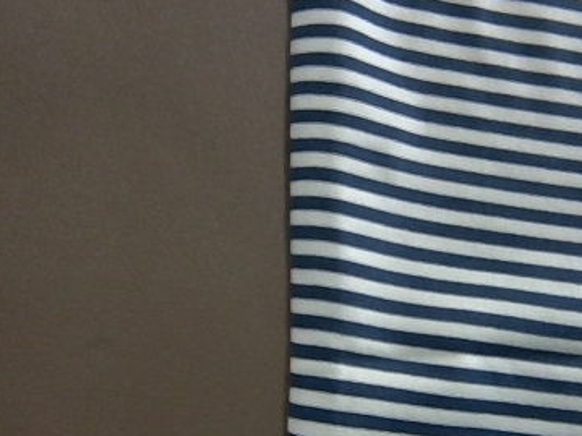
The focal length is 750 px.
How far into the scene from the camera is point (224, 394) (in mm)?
161

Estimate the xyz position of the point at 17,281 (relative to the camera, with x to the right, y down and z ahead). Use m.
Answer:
(-0.059, 0.014, 0.162)

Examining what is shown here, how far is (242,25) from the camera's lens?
0.175 metres

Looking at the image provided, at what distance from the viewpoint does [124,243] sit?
0.540ft

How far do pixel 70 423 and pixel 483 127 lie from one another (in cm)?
11.5

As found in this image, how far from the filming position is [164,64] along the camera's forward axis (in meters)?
0.172

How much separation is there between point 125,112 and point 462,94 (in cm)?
7.8

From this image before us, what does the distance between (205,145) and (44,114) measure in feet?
0.116

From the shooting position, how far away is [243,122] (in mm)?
172

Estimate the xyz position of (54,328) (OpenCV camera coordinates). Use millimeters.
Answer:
(-50, 24, 161)

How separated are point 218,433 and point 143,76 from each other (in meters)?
0.080

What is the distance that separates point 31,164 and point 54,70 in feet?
0.071

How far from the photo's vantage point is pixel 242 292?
16.5 centimetres

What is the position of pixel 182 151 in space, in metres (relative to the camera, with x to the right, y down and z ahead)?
(-0.024, -0.015, 0.169)

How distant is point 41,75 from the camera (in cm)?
16.9

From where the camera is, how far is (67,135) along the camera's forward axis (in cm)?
16.7

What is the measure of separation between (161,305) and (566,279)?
0.093 meters

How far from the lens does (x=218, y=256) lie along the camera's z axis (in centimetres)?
16.6
